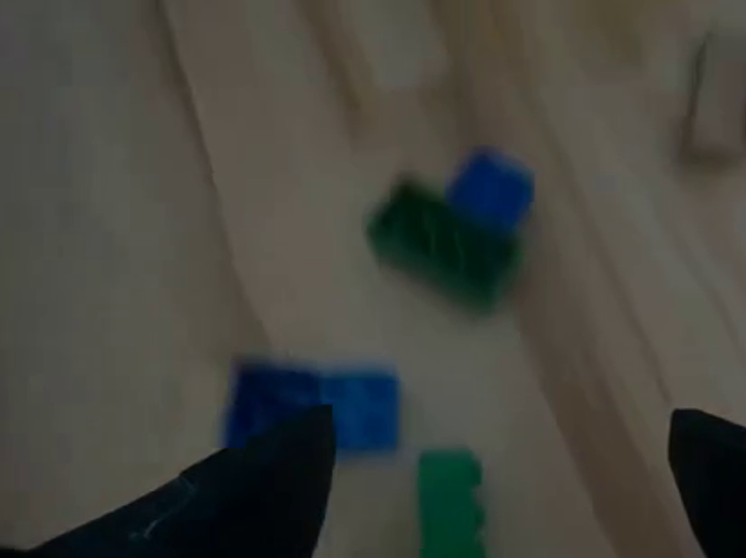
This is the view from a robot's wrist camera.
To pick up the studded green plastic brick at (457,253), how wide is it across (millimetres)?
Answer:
About 31 mm
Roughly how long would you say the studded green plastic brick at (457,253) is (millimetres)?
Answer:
About 64 mm
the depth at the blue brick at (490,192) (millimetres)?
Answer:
About 265 mm
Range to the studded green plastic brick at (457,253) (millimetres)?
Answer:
About 255 mm
